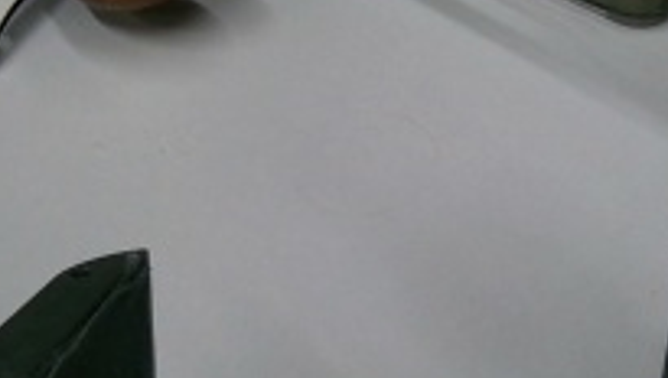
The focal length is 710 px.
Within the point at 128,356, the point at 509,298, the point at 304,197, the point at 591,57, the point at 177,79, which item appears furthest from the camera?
the point at 177,79

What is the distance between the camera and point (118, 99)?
22.7cm

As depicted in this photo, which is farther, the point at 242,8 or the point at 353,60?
the point at 242,8

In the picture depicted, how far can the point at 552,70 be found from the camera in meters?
0.20

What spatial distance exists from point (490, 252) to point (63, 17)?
0.19 metres

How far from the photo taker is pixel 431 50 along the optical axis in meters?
0.22

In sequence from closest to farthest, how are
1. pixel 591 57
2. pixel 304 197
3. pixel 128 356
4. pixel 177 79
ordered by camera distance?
pixel 128 356 < pixel 304 197 < pixel 591 57 < pixel 177 79

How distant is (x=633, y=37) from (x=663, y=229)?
0.07 meters

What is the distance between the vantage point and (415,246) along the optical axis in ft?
0.55

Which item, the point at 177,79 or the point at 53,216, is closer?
the point at 53,216

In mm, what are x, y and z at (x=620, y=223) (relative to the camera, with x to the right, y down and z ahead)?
(67, 8, 163)

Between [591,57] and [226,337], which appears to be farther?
[591,57]

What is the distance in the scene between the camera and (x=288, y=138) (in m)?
0.20

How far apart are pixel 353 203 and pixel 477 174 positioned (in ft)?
0.11

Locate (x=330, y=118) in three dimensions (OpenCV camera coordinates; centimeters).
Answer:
(-0.1, -2.0, 20.4)

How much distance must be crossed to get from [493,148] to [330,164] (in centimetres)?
4.3

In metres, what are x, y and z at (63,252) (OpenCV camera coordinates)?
(-0.070, 0.017, 0.184)

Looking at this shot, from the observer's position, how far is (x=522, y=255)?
0.16 m

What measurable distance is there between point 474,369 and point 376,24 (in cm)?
13.0

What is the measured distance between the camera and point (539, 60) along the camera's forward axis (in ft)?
0.69

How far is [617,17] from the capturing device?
0.21m

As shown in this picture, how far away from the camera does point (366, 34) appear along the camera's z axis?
231mm

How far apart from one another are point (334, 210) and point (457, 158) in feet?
0.12
